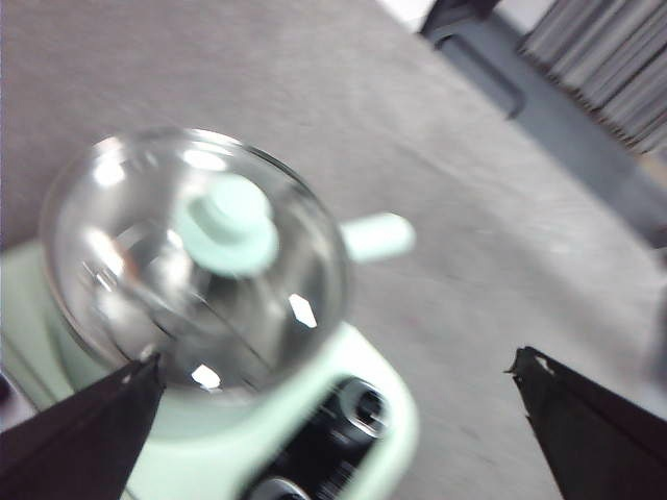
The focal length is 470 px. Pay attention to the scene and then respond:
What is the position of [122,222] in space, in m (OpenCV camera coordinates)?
(-0.112, -0.014, 0.243)

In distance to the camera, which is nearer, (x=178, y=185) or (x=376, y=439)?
(x=178, y=185)

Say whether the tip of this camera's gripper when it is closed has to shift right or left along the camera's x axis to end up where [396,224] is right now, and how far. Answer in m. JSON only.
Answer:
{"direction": "right", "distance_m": 0.041}

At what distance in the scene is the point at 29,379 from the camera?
0.835 feet

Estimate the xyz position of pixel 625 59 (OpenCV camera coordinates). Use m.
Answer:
(1.658, -1.112, 2.768)

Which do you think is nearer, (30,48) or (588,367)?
(30,48)

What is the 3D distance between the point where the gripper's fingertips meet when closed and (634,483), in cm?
6.6

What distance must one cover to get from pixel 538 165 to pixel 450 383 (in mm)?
441

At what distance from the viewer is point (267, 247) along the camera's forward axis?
0.239 m

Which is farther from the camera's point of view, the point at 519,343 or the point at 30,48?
the point at 519,343

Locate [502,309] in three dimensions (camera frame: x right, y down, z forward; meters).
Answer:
(0.182, 0.067, 0.535)

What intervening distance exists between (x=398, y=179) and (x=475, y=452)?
1.027 feet

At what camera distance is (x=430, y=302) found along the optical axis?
1.626ft

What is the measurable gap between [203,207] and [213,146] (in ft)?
0.263

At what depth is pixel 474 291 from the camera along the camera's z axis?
1.748 ft

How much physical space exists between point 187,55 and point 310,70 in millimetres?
158

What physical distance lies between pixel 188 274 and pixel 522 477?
14.11 inches

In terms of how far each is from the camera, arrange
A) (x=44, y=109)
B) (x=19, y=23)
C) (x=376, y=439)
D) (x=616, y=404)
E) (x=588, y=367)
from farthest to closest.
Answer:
(x=588, y=367) → (x=19, y=23) → (x=44, y=109) → (x=376, y=439) → (x=616, y=404)

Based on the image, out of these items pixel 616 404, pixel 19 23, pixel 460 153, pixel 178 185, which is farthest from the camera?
pixel 460 153

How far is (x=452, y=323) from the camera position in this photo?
49.3cm

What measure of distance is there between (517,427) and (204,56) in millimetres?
514

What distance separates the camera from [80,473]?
90 millimetres

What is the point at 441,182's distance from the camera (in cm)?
61.2

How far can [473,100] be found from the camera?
30.07 inches

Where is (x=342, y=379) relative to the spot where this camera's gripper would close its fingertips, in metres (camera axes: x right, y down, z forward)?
(0.000, 0.064, 0.218)

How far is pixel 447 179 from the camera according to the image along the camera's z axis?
24.47 inches

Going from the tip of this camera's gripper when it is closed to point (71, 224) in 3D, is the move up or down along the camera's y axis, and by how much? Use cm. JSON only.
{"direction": "up", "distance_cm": 4.2}
